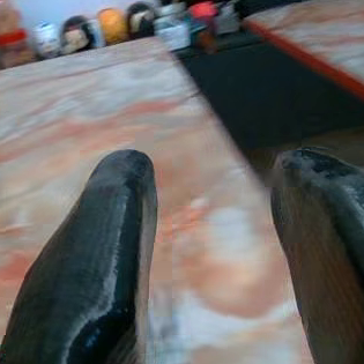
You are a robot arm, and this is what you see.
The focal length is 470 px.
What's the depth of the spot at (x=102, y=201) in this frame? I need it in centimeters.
Depth: 7cm.
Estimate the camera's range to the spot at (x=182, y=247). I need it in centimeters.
It's 28cm away.
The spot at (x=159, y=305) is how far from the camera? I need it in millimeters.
Depth: 238mm.
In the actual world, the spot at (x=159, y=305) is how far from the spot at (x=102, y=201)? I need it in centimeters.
It's about 18cm.
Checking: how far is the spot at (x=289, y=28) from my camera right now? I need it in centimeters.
Approximately 74cm.
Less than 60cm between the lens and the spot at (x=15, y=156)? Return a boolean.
true
